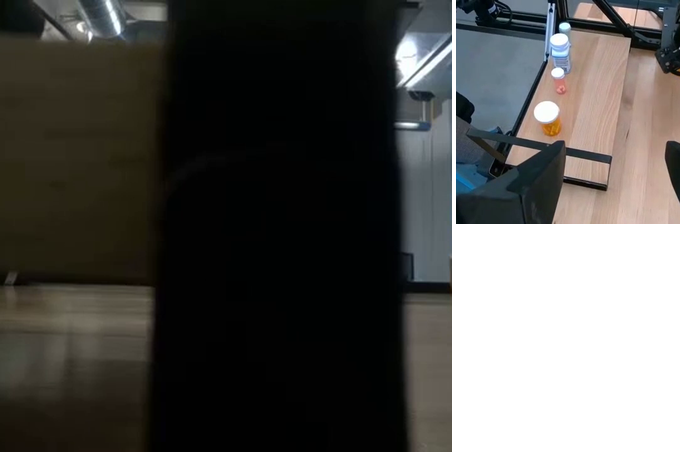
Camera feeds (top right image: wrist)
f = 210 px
Where does the orange bottle at (548,118) sit, left or right, with respect to the gripper?
a: left
b: right
a: left

Forward gap along the approach axis between gripper tips and the orange bottle at (548,118)?
a: 365 millimeters
b: 253 millimeters
b: 253 millimeters

